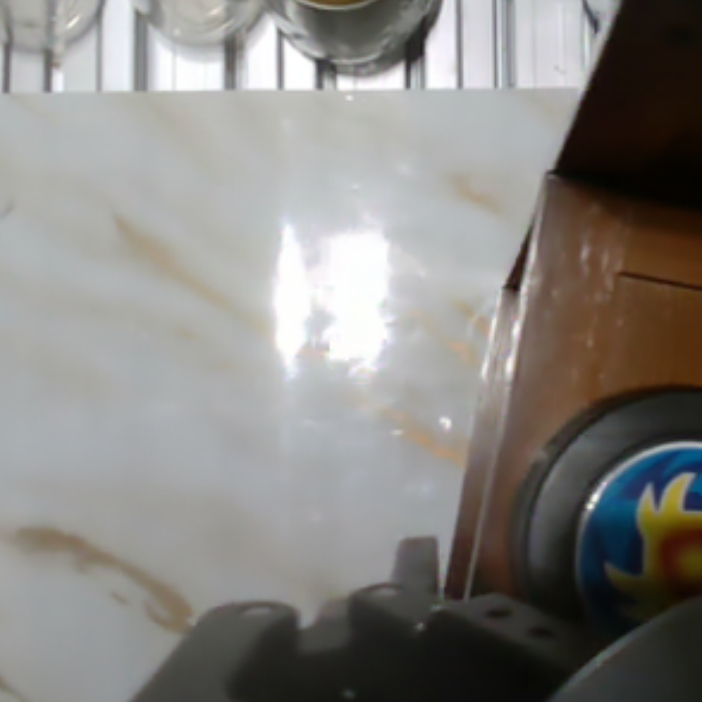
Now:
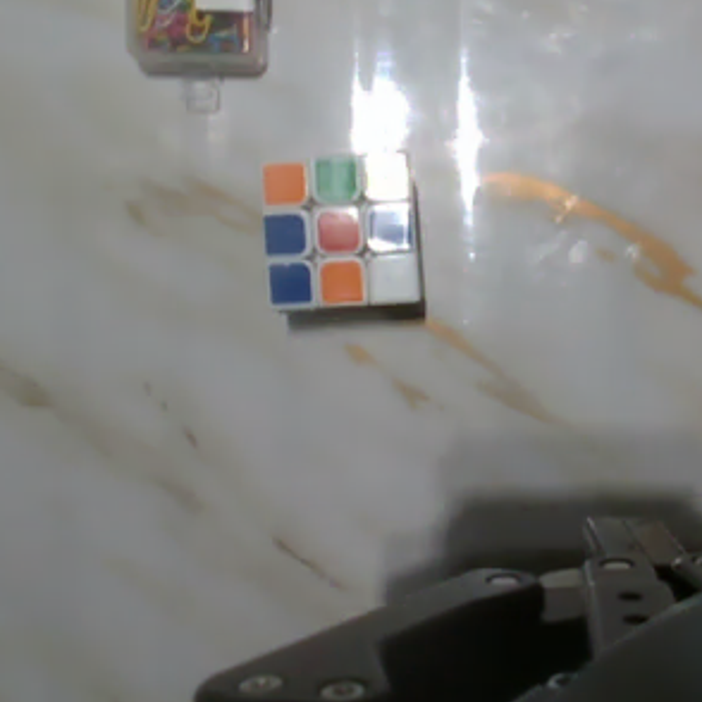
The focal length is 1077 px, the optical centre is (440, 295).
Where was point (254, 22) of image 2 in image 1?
out of view
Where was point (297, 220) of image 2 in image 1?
out of view
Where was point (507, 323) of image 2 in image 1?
[35, 661]
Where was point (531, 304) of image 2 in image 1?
[57, 643]
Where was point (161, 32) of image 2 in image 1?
out of view
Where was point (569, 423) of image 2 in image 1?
out of view
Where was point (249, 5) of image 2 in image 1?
out of view
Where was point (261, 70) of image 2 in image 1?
out of view
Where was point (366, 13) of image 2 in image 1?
out of view
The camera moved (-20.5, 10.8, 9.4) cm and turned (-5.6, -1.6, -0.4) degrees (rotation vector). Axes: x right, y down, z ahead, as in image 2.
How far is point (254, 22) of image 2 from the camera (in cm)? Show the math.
Match in image 1: out of view, so can't triangulate
Depth by eye: about 42.3 cm
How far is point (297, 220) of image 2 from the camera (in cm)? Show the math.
Match in image 1: out of view, so can't triangulate
Depth by eye: about 38.3 cm
